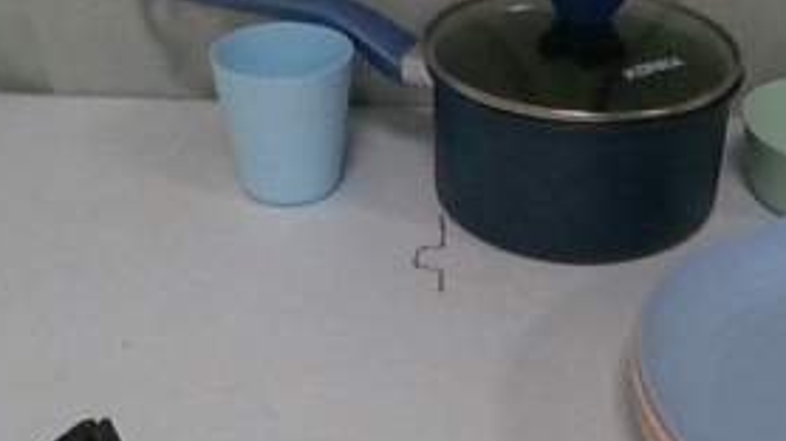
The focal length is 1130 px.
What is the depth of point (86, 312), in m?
0.54
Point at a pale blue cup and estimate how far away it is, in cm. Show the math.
Location: (281, 72)
Edges: (282, 24), (282, 204)
Apparent span = 204 - 24 = 180 px
Physical span ≈ 10.2 cm
Depth = focal length × physical span / apparent span = 1130 × 10.2 / 180 = 64.0 cm
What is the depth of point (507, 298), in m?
0.55
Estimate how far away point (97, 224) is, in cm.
60.5
